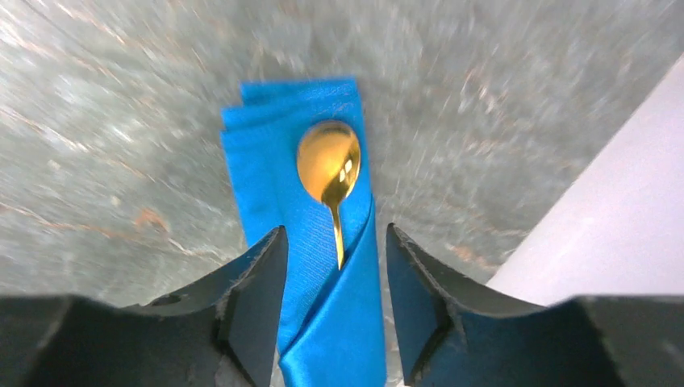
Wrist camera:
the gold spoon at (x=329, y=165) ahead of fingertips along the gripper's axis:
59 mm
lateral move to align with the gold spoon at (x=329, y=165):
5 mm to the left
